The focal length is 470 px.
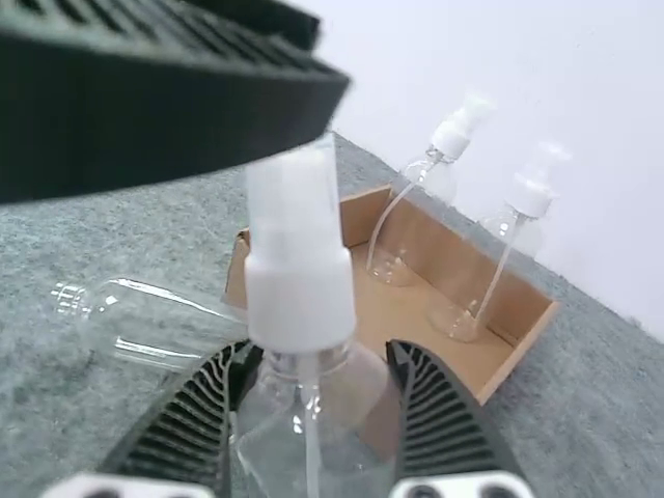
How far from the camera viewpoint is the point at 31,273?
0.266 m

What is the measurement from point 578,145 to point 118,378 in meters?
0.391

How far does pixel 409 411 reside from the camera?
97 mm

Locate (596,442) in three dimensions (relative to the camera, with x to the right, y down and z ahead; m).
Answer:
(0.159, 0.121, 0.295)

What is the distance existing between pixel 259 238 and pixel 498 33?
400mm

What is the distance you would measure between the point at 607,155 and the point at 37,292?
1.398 ft

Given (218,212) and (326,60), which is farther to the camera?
(326,60)

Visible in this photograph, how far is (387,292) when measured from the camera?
35.0 cm

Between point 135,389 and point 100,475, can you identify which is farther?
point 135,389

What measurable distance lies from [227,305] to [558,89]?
0.328m

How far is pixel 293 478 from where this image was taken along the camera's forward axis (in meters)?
0.110

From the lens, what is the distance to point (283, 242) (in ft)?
0.333

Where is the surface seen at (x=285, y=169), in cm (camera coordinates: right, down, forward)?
(-1.2, -1.7, 9.8)

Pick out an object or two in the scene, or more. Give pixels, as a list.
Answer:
- clear bottle [342,390]

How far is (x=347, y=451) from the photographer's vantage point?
112 millimetres

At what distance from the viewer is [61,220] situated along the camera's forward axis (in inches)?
12.00

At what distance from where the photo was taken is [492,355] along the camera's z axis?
327 millimetres
